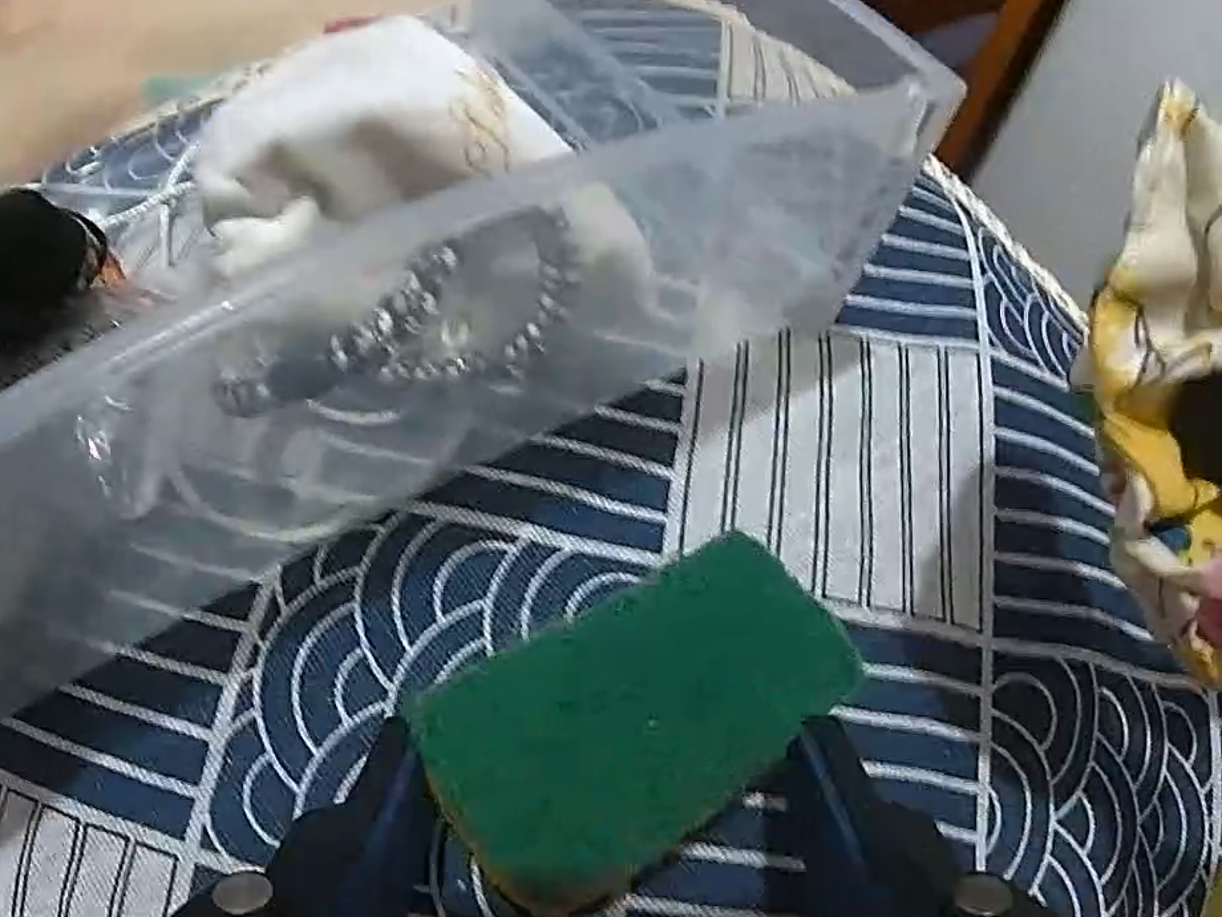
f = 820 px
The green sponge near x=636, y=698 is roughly 3.5 cm across.
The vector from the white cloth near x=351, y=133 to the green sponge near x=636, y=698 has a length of 10.8 cm.
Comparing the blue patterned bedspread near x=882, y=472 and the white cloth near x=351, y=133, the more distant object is the blue patterned bedspread.
